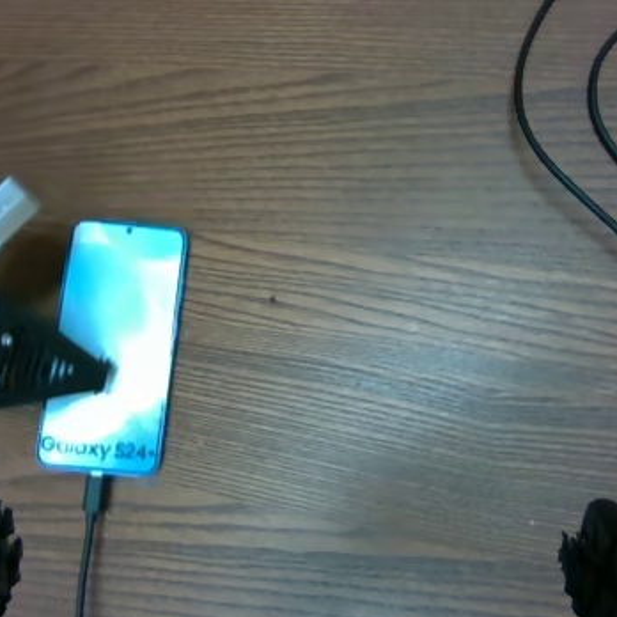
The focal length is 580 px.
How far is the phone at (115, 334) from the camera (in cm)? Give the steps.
Physical size ≈ 15.9 cm
Edge pixels: (97, 471), (130, 223)
Size in the image = sqrt((130 - 97)^2 + (471 - 223)^2) = 250 px
Depth = focal length * physical size / size in the image = 580 * 15.9 / 250 = 36.9 cm
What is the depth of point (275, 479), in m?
0.343
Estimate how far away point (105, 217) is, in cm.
39.8
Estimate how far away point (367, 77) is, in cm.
37.9
